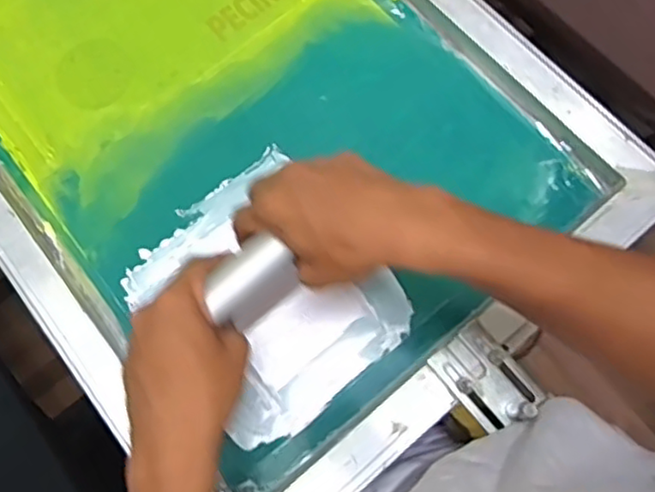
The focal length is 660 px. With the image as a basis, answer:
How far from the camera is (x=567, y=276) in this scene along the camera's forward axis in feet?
1.224

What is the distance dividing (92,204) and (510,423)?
0.374 metres

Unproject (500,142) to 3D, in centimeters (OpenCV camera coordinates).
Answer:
(14.7, -9.1, 58.3)

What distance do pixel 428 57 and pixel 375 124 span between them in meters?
0.081

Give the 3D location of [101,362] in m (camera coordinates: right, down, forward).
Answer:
(-0.177, 0.090, 0.505)

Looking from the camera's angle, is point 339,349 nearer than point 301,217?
No

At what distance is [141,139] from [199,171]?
6.2 cm

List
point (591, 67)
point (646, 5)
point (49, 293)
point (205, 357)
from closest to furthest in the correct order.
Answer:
point (205, 357) → point (49, 293) → point (591, 67) → point (646, 5)

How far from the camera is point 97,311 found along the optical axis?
531mm

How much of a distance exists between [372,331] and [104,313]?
0.719 feet

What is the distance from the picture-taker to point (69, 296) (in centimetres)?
51.8

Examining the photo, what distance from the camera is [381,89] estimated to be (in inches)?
23.46

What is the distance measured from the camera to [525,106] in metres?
0.583

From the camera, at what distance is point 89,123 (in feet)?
1.876

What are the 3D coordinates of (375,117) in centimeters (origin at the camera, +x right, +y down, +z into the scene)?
(4.1, -11.7, 59.2)

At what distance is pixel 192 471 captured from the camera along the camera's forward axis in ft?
1.141

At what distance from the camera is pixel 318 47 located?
1.962 feet

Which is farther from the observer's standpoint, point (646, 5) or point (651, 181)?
point (646, 5)

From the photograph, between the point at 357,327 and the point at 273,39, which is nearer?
the point at 357,327

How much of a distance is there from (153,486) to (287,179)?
0.622 ft

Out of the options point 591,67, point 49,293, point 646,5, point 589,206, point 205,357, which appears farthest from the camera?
point 646,5

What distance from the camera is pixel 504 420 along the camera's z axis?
50.3 centimetres

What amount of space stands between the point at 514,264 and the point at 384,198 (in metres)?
0.078
